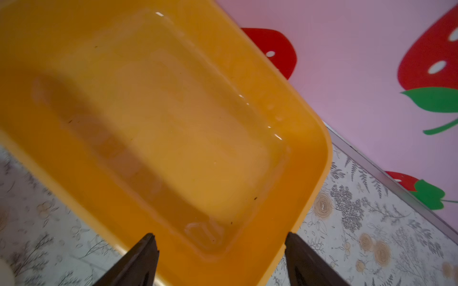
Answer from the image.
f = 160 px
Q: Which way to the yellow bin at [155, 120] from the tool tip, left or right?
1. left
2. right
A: 1.
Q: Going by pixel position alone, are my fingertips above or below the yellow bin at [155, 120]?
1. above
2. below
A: 2.
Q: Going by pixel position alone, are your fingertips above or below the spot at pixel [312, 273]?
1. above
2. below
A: 1.
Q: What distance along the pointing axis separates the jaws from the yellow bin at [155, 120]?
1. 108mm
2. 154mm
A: 2.
